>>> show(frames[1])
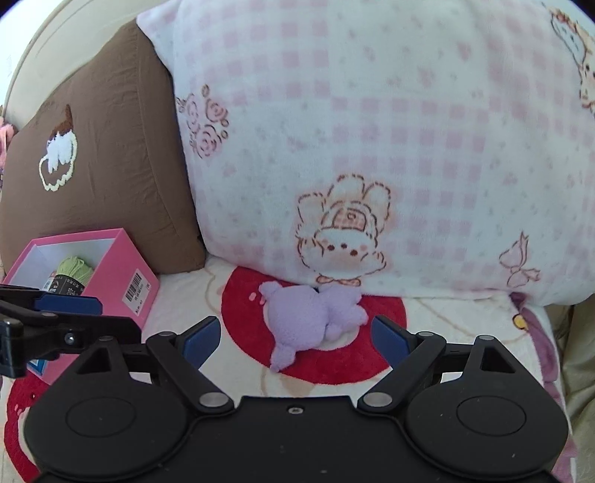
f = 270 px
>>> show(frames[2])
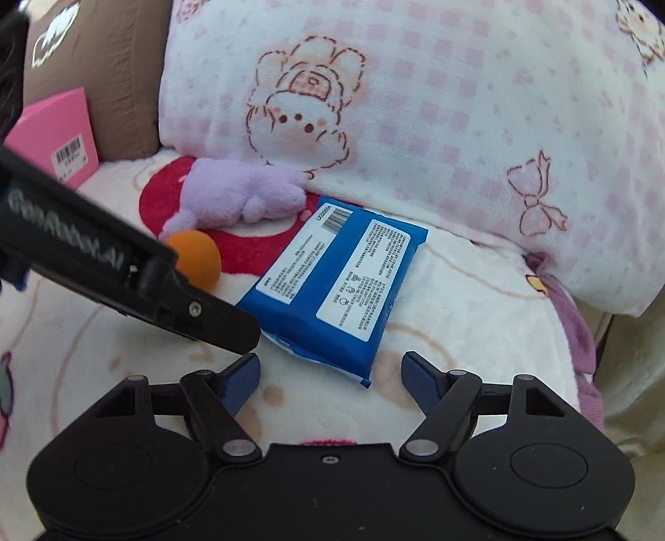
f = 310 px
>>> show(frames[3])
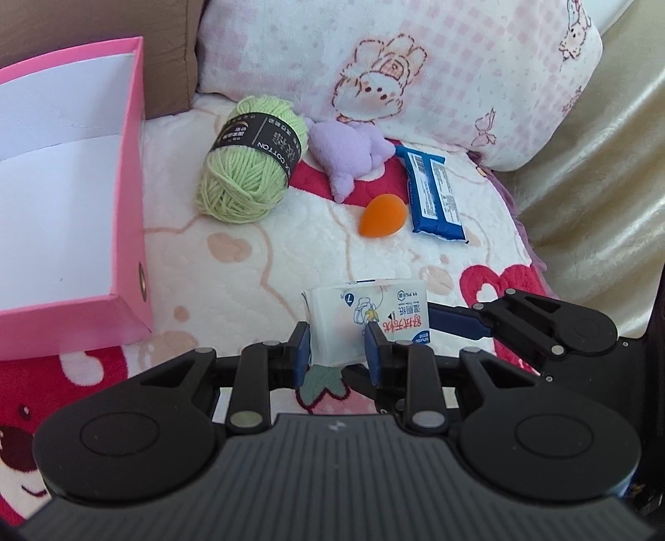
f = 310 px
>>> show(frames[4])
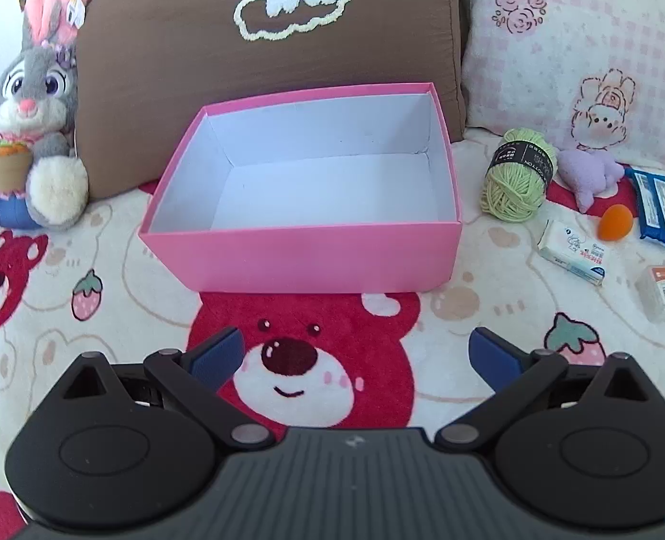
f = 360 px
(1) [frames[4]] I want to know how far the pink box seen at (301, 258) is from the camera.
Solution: 30.6 centimeters
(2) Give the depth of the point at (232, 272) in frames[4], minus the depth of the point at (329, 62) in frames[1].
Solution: 14.6 centimeters
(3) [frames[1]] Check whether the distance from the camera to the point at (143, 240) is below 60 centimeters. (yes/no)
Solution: yes
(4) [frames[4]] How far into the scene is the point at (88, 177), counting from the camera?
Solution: 47.9 centimeters
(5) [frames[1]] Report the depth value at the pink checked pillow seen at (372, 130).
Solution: 22.1 centimeters
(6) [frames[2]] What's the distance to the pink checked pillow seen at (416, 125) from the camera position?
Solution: 21.4 centimeters
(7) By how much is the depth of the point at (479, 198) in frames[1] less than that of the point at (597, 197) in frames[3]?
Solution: 32.1 centimeters
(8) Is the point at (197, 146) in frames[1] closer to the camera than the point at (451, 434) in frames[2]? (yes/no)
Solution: no
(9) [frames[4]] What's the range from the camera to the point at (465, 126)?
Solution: 46.7 centimeters
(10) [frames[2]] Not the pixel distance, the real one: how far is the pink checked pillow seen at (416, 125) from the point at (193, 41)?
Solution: 22.9 centimeters
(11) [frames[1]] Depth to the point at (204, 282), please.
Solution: 36.6 centimeters
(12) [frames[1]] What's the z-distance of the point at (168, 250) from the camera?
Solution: 35.3 centimeters
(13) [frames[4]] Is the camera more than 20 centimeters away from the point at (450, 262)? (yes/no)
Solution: yes
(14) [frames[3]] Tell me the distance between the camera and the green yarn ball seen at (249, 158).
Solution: 20.9 centimeters
